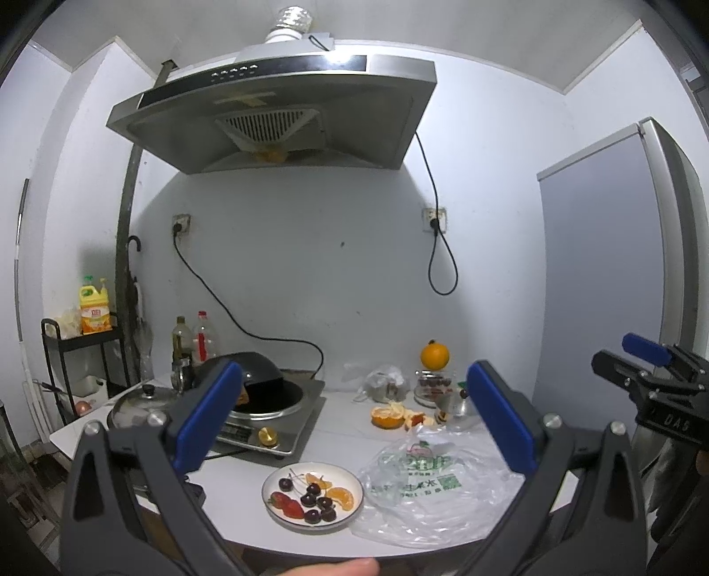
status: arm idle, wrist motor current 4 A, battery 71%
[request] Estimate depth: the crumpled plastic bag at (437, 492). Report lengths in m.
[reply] 0.404 m
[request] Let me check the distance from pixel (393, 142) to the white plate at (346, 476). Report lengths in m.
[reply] 0.875 m
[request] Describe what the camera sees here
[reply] A kitchen counter under a metal range hood, with a stove and cookware, a plate of fruit, a clear plastic bag and a tall grey appliance on the right.
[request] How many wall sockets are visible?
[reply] Two wall sockets are visible.
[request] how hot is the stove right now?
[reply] I can't tell its temperature from a photo.
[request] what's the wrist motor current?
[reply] 4 A
